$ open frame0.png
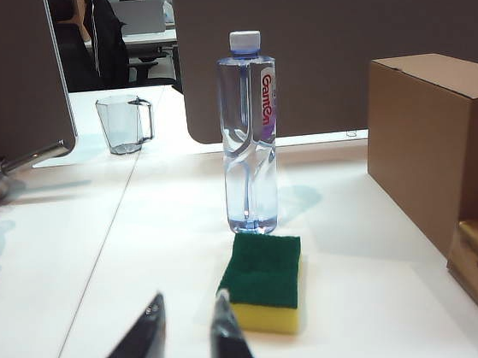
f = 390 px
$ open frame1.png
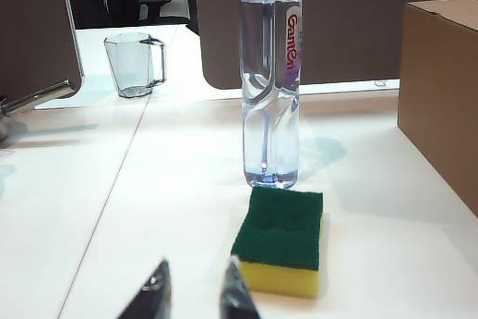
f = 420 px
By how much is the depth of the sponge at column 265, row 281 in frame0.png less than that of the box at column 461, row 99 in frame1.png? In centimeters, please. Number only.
6.6

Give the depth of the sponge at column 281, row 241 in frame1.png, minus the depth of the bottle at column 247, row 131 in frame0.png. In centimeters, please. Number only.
-7.1

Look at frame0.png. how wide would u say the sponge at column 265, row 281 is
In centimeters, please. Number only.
6.9

